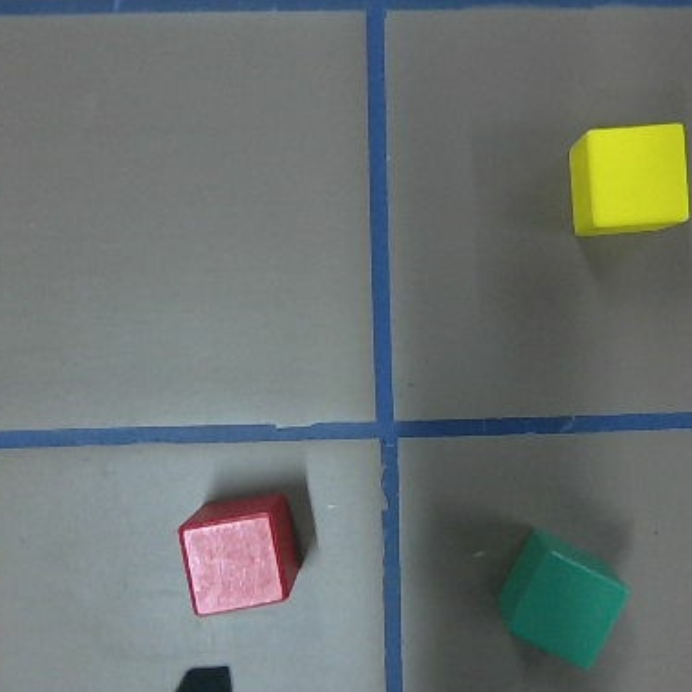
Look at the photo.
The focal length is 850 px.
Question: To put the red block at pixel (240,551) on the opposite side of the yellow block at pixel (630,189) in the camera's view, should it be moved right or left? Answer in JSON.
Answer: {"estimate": "right"}

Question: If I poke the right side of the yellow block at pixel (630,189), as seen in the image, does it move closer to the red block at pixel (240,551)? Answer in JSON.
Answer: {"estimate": "yes"}

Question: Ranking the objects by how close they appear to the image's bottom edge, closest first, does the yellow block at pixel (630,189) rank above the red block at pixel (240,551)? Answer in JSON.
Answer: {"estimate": "no"}

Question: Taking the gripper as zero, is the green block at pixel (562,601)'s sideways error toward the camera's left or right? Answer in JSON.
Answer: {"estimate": "right"}

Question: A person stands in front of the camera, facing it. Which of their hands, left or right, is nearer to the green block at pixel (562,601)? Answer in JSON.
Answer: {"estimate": "left"}

